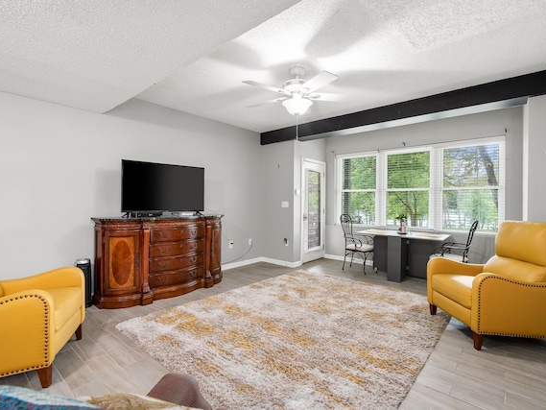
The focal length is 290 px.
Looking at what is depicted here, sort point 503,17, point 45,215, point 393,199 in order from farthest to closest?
point 393,199
point 45,215
point 503,17

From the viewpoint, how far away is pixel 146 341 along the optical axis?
257cm

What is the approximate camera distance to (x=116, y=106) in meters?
3.57

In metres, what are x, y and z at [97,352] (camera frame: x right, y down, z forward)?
(-1.47, 1.24, 2.41)

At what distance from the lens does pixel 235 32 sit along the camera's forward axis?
201 cm

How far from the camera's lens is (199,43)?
7.07 ft

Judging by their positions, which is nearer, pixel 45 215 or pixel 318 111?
pixel 45 215

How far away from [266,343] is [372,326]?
112cm

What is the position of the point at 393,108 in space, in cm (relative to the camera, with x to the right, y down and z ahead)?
(176, -140, 420)

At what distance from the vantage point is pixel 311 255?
6.14m

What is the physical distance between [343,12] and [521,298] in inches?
109

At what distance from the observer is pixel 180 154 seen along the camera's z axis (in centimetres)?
465

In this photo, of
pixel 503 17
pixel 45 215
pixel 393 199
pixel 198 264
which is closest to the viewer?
pixel 503 17

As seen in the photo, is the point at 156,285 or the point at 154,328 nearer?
the point at 154,328

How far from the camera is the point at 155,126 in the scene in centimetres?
434

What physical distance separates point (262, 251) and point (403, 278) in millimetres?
2714

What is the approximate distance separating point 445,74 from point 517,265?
2.13 m

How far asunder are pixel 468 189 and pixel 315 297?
3.23m

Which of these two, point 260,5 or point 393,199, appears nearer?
point 260,5

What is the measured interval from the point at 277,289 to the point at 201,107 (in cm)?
295

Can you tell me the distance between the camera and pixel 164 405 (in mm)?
576

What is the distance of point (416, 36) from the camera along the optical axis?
2486 millimetres

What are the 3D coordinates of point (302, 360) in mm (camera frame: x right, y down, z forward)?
(237, 1240, 2303)
